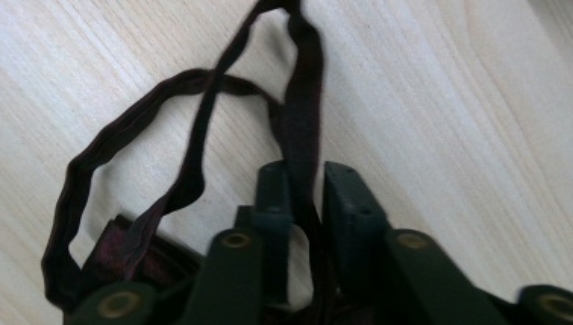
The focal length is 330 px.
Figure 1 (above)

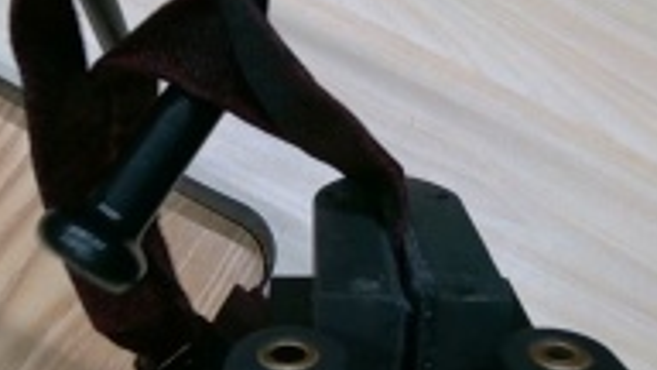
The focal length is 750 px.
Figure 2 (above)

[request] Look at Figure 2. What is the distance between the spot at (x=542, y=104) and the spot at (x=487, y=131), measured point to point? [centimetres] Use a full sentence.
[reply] The spot at (x=487, y=131) lies at a distance from the spot at (x=542, y=104) of about 2.9 centimeters.
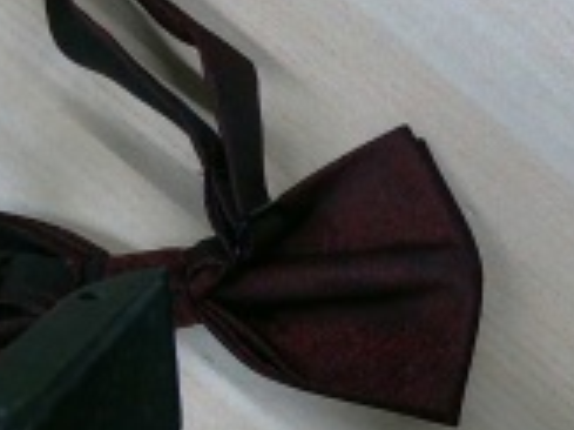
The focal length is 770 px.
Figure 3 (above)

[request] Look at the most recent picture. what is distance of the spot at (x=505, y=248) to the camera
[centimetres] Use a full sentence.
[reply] Relative to the camera, the spot at (x=505, y=248) sits at a depth of 15.6 centimeters.
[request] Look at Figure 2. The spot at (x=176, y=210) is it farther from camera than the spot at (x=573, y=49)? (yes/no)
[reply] No
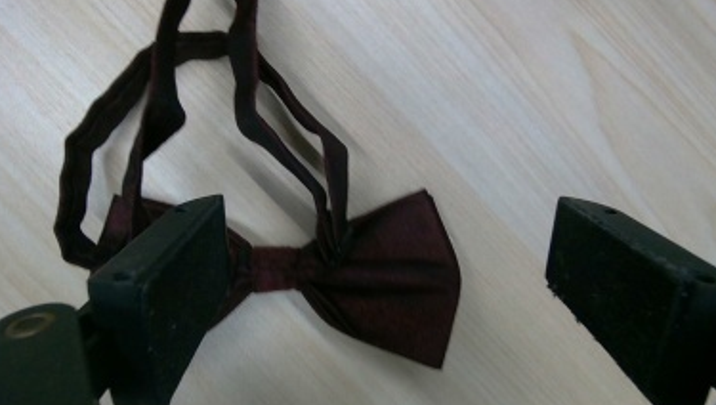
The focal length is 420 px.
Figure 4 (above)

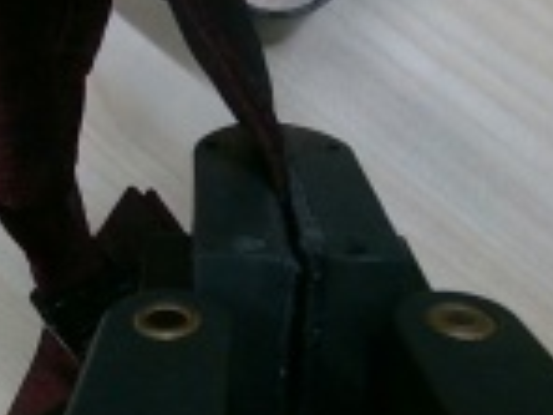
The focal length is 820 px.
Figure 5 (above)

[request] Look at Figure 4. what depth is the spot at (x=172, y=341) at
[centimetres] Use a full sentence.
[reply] The camera is separated from the spot at (x=172, y=341) by 7.2 centimeters.
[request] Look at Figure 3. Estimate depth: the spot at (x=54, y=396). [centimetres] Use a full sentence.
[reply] The distance from the camera to the spot at (x=54, y=396) comes out to 7.1 centimeters.
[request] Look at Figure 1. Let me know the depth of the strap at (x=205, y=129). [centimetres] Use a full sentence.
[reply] The strap at (x=205, y=129) appears at a camera distance of 11.2 centimeters.
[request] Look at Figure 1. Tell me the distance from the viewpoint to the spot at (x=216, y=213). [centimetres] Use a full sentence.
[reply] The depth of the spot at (x=216, y=213) is 11.6 centimeters.
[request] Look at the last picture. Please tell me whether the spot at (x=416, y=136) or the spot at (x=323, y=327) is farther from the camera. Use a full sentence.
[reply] Given the spot at (x=416, y=136) and the spot at (x=323, y=327), the farther one from the lens is the spot at (x=416, y=136).
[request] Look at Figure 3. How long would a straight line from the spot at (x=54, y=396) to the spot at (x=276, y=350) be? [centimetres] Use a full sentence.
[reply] The spot at (x=54, y=396) and the spot at (x=276, y=350) sit about 8.6 centimeters from each other.
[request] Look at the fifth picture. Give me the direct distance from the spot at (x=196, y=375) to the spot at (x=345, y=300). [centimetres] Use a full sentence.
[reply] The segment joining the spot at (x=196, y=375) and the spot at (x=345, y=300) has a length of 2.0 centimeters.
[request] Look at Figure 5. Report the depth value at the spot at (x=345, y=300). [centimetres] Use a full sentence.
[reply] The spot at (x=345, y=300) lies at roughly 8.1 centimeters from the camera.
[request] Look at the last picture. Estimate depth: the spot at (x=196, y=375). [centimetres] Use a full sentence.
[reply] From the look of it, the spot at (x=196, y=375) is 6.7 centimeters from the camera.
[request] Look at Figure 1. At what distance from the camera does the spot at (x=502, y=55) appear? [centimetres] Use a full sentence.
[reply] Seen from the camera, the spot at (x=502, y=55) lies at a depth of 11.9 centimeters.
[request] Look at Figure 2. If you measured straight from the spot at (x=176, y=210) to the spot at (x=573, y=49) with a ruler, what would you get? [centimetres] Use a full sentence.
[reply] The Euclidean distance from the spot at (x=176, y=210) to the spot at (x=573, y=49) measures 18.7 centimeters.
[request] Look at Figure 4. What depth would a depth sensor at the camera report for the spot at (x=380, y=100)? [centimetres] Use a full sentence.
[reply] The spot at (x=380, y=100) appears at a camera distance of 15.2 centimeters.
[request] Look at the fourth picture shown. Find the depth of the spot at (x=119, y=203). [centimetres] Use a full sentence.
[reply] The spot at (x=119, y=203) appears at a camera distance of 14.3 centimeters.
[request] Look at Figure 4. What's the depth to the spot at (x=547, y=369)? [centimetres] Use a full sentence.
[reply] The estimated depth of the spot at (x=547, y=369) from the camera is 16.0 centimeters.
